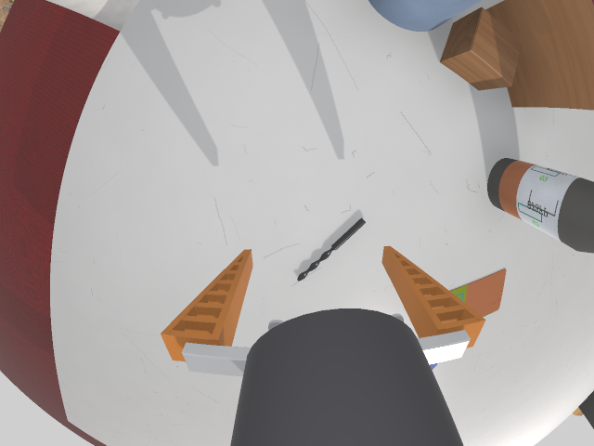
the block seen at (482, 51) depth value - 0.104 m
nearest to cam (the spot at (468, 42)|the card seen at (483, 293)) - the spot at (468, 42)
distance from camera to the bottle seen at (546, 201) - 0.109 m
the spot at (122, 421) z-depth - 0.305 m
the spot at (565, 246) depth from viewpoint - 0.192 m
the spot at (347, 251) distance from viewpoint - 0.188 m
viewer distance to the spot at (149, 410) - 0.277 m
